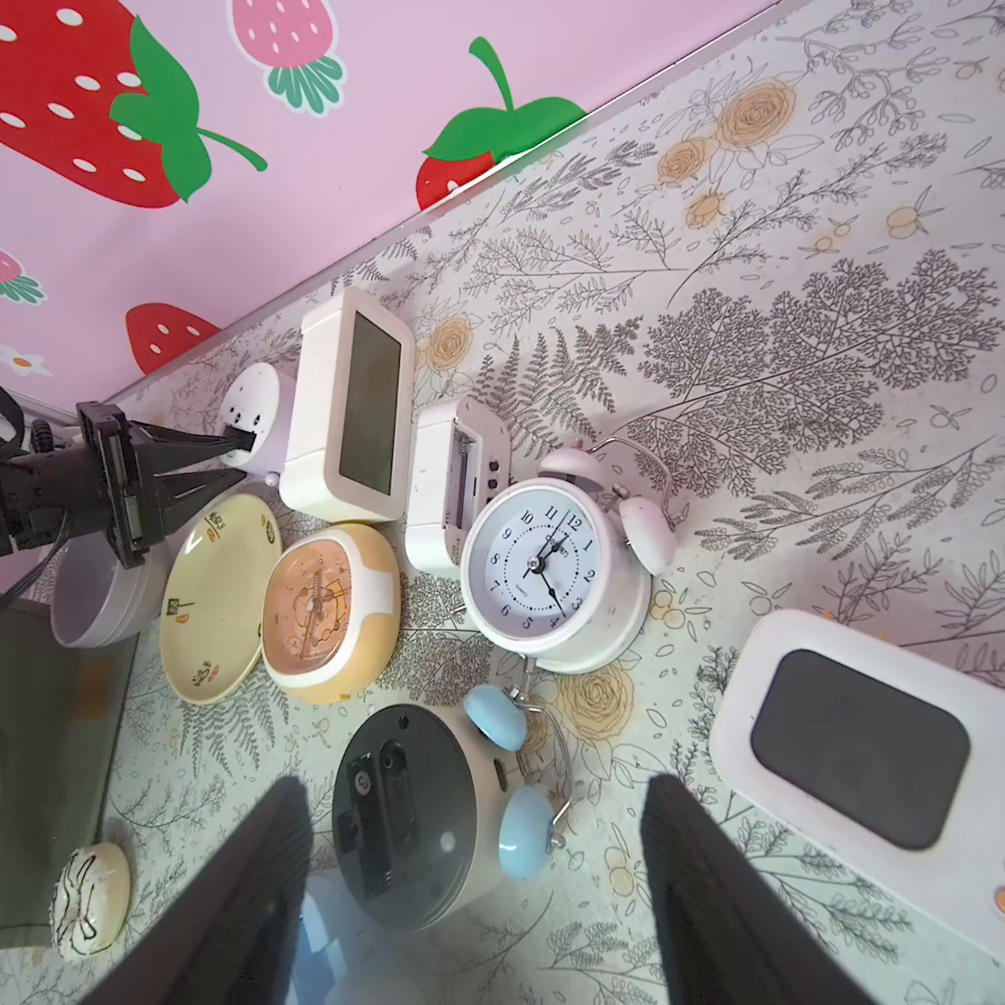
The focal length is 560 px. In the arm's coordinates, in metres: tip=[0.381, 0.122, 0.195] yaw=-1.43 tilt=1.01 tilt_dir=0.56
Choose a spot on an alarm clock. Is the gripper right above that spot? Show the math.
Alarm clock: at (331, 605)
Spot straight below the gripper: (717, 787)
Offset right in the picture ~ -0.209 m
Offset up in the picture ~ 0.092 m
Picture right, in the arm's axes = (cos(yaw), sin(yaw)) = (cos(-1.43), sin(-1.43)) = (0.140, -0.990)
Picture up, in the arm's axes = (-sin(yaw), cos(yaw)) = (0.990, 0.140)
Move = offset right * picture right + offset up * picture up = -0.209 * (0.140, -0.990) + 0.092 * (0.990, 0.140) = (0.062, 0.220) m
Target = tip + move = (0.381, 0.122) + (0.062, 0.220) = (0.443, 0.342) m
Distance to move = sqrt(0.062**2 + 0.220**2) = 0.229 m
Lined up (within 0.02 m)? 0.229 >= 0.02, so no
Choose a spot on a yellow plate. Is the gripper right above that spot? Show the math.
Yellow plate: at (230, 549)
Spot straight below the gripper: (717, 787)
Offset right in the picture ~ -0.360 m
Offset up in the picture ~ 0.160 m
Picture right, in the arm's axes = (cos(yaw), sin(yaw)) = (cos(-1.43), sin(-1.43)) = (0.140, -0.990)
Picture up, in the arm's axes = (-sin(yaw), cos(yaw)) = (0.990, 0.140)
Move = offset right * picture right + offset up * picture up = -0.360 * (0.140, -0.990) + 0.160 * (0.990, 0.140) = (0.108, 0.379) m
Target = tip + move = (0.381, 0.122) + (0.108, 0.379) = (0.489, 0.501) m
Distance to move = sqrt(0.108**2 + 0.379**2) = 0.394 m
Lined up (within 0.02 m)? 0.394 >= 0.02, so no
